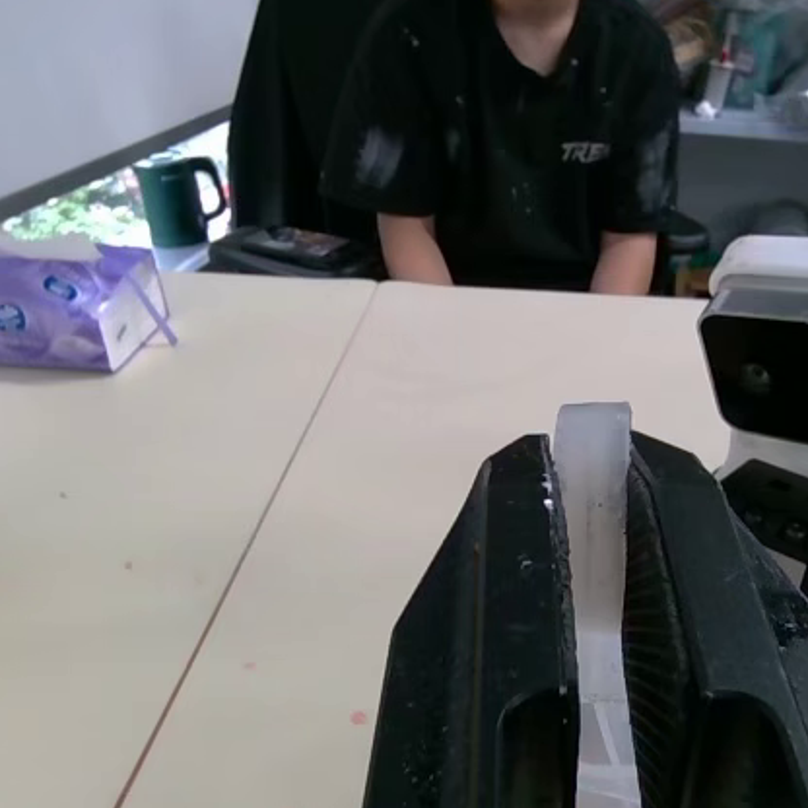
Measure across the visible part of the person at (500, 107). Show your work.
Physical size ≈ 40.3 cm
Endpoints: (339, 98), (679, 118)
Size in the image = √((679 − 339)² + (118 − 98)²) = 341 px
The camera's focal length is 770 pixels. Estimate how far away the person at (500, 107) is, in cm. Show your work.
Depth = focal length × physical size ÷ size in the image = 770 × 40.3 ÷ 341 = 91.0 cm
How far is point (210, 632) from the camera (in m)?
0.347
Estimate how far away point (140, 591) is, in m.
0.365
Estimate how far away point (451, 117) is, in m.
0.886
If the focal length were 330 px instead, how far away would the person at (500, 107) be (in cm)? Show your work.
Depth = focal length × physical size ÷ size in the image = 330 × 40.3 ÷ 341 = 39.0 cm
